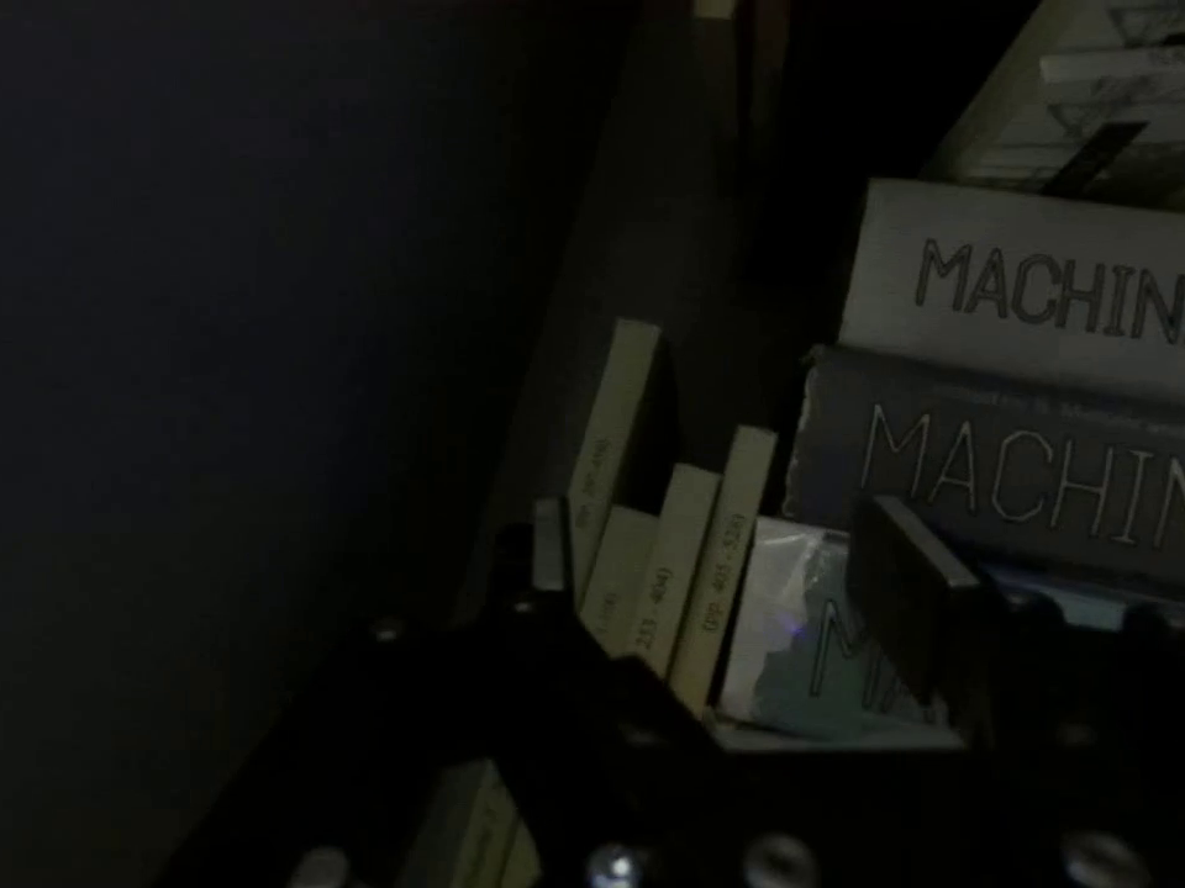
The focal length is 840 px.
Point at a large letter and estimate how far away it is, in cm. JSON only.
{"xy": [880, 421], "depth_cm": 17.5}
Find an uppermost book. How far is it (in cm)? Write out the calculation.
Pixel: (1149, 304)
Opposite edges: (1095, 389), (1122, 209)
Apparent size = √((1122 - 1095)² + (389 - 209)²) = 182 px
Actual size ≈ 3.9 cm
Distance = focal length · actual size / apparent size = 840 · 3.9 / 182 = 18.0 cm
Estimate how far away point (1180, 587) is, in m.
0.16
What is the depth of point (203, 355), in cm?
14.2
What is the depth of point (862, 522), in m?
0.17
